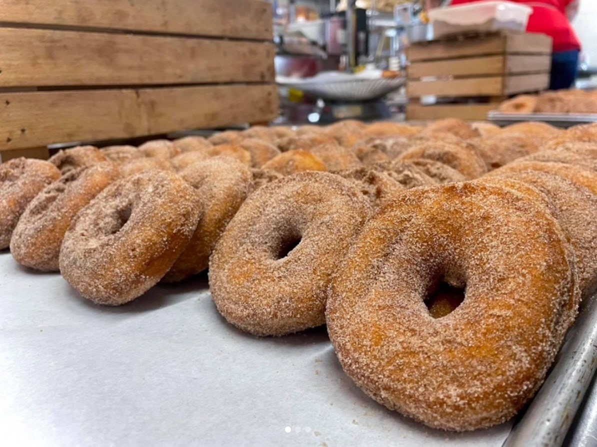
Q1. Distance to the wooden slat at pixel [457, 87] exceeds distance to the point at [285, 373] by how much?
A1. 1.04 m

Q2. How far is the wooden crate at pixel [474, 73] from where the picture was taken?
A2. 2.04 m

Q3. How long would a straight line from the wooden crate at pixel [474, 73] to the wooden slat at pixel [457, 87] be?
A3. 0.06 m

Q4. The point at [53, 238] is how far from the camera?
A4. 1.21 m

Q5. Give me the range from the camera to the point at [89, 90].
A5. 1.55 m

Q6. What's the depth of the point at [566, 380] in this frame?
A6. 0.95 m

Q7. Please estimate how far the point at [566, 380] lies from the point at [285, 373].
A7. 0.38 m

